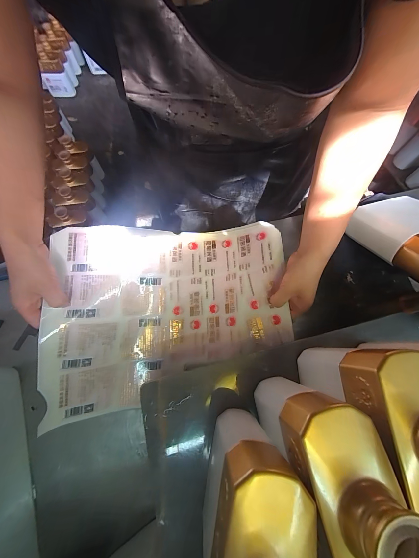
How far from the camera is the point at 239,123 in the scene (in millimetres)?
238

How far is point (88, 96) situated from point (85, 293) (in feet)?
4.031

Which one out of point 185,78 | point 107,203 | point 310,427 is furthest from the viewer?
point 107,203

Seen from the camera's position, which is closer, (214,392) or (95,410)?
(214,392)

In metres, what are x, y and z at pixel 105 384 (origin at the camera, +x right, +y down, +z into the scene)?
(-0.170, 0.172, 0.348)

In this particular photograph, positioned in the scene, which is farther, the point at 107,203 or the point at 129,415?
the point at 107,203

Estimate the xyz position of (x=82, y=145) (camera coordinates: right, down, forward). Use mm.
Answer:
(-462, -483, 772)

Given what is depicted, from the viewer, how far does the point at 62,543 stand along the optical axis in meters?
0.307

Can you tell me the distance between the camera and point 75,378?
0.327 m

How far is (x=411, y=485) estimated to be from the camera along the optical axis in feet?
0.430

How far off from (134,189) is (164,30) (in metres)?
0.819

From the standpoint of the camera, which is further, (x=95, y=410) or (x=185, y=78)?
(x=95, y=410)

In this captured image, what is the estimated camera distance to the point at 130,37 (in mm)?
164

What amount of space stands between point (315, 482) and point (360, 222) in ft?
1.087

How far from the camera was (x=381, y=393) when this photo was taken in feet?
0.490

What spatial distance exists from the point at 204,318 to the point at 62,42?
16.33 inches

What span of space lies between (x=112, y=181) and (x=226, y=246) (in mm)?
719

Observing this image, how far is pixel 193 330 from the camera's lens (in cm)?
39.0

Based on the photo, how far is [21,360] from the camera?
378 millimetres

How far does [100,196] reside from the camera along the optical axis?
84.0 centimetres

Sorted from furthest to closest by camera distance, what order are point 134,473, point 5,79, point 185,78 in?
point 134,473
point 5,79
point 185,78

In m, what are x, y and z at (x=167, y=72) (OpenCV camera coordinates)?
(-0.037, -0.183, 0.189)
